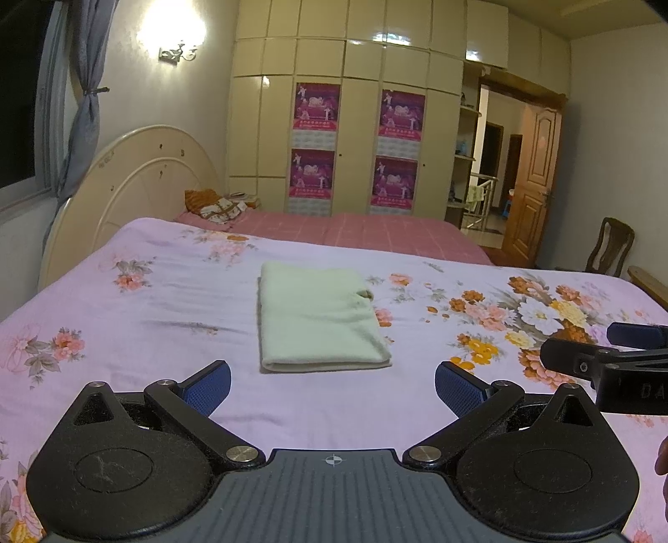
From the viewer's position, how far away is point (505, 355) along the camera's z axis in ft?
1.53

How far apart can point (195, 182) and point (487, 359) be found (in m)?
2.07

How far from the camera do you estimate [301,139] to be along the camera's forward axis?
8.091ft

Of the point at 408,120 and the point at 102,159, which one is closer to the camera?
the point at 102,159

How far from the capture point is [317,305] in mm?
516

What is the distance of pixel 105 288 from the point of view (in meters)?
0.49

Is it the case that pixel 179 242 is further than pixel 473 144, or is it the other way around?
pixel 473 144

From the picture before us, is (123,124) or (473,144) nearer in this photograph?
(123,124)

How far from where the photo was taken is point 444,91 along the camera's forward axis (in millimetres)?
2224

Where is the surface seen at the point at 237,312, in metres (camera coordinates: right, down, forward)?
(-0.167, 0.035, 0.516)

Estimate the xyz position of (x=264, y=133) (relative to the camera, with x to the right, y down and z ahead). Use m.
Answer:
(-0.619, -1.374, 2.430)

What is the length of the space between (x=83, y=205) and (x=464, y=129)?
3.11 metres

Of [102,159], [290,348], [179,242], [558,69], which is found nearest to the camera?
[290,348]

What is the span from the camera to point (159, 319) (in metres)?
0.46

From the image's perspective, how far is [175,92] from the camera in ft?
4.72

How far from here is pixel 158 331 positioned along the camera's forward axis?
0.44 metres

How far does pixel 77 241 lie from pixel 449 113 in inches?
111.71

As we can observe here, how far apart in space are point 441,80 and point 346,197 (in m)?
1.42

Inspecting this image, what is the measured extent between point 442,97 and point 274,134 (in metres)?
1.53

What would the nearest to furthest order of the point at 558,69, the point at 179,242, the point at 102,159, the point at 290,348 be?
1. the point at 290,348
2. the point at 179,242
3. the point at 102,159
4. the point at 558,69

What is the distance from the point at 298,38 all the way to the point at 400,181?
1612mm

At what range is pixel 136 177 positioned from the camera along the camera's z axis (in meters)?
1.24

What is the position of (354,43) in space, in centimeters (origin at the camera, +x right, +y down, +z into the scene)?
(16.1, -211.4, 204.0)
